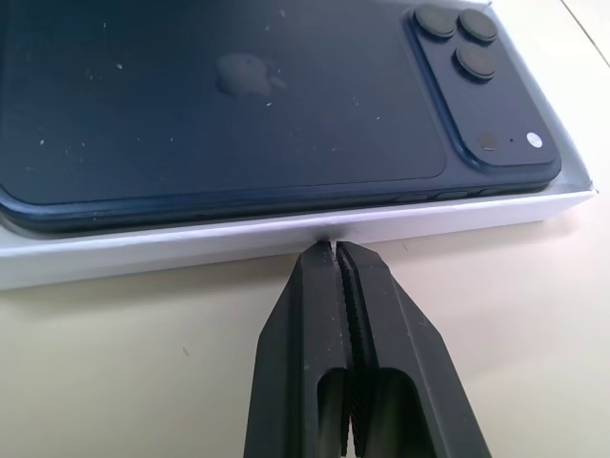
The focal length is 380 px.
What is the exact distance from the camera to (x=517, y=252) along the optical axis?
0.128 meters

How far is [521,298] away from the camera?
122mm

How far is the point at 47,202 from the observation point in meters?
0.074

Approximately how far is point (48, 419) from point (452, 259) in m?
0.114

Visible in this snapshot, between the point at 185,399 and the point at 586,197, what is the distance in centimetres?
13.8

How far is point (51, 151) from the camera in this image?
79 mm

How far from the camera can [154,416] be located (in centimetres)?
8.2

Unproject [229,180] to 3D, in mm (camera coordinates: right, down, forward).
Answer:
(-16, -11, 85)

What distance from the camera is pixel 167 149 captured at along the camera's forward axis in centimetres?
8.5

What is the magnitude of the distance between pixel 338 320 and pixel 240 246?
0.035 m

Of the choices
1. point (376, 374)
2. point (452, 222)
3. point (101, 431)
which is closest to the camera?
point (376, 374)

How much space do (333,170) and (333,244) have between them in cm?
1.9

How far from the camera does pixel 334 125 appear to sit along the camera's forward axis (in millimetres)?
101

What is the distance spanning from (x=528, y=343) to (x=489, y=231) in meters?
0.037

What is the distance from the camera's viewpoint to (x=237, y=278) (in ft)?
0.305

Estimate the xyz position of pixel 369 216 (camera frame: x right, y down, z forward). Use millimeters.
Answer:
(18, -3, 97)

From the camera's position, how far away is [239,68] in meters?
0.099

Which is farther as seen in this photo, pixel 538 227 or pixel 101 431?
pixel 538 227

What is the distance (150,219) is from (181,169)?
14 mm

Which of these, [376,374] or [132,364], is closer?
[376,374]

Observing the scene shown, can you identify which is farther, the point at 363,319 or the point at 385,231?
the point at 385,231

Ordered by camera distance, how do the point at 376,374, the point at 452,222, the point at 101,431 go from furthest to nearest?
1. the point at 452,222
2. the point at 101,431
3. the point at 376,374

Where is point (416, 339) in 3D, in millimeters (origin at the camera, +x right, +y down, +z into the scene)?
(19, 18, 63)
